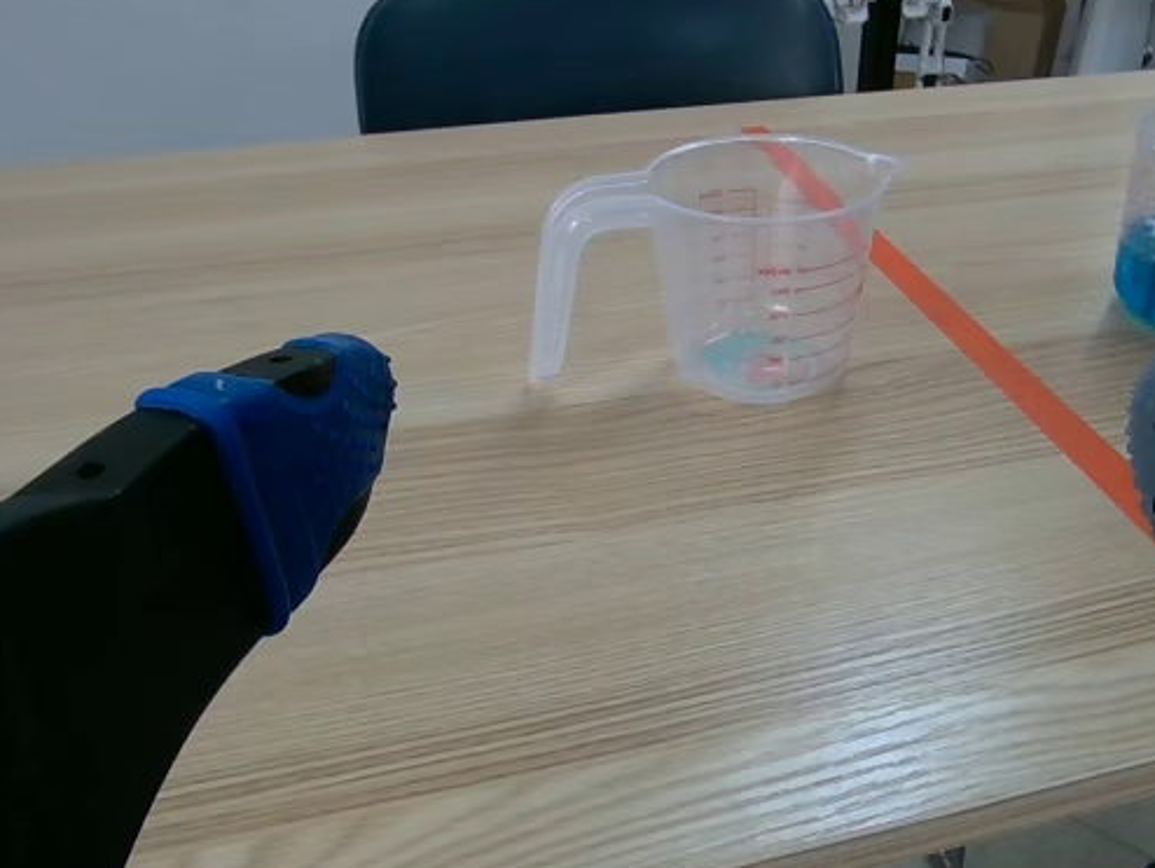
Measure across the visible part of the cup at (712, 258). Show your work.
Actual span: about 10.5 cm
Edge pixels: (698, 384), (726, 138)
Span in the image = sqrt((726 - 698)^2 + (384 - 138)^2) = 248 px
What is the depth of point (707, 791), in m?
0.228
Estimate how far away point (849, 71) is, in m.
2.196
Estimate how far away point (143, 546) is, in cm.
7.4
